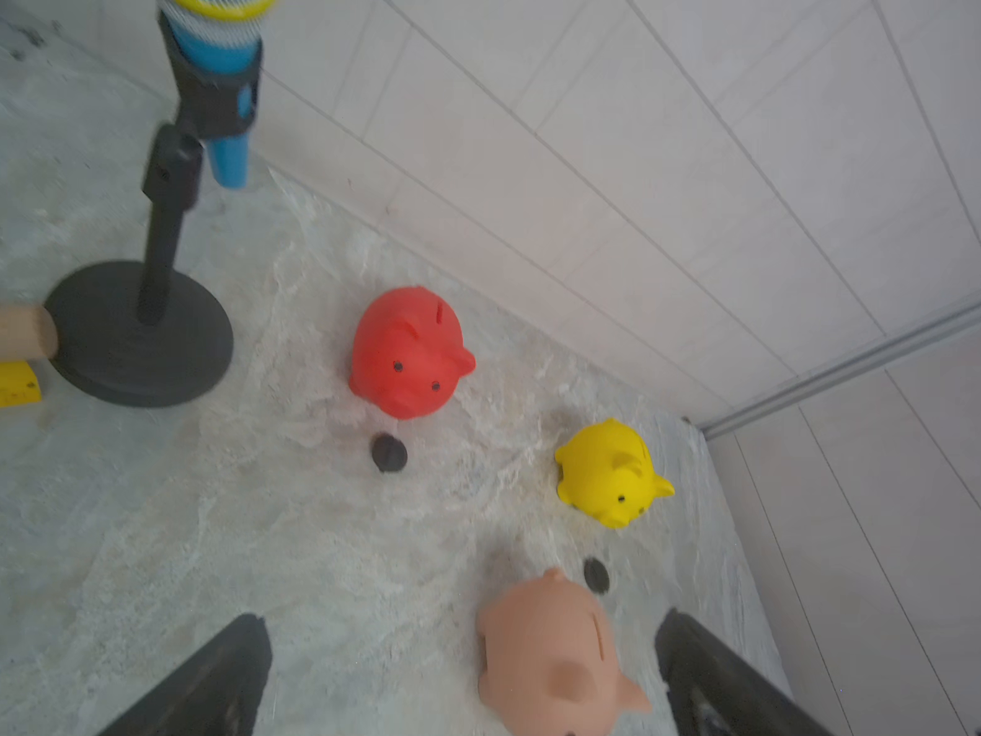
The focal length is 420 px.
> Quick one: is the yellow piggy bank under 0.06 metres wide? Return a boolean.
False
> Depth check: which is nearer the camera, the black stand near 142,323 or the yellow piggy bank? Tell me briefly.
the black stand
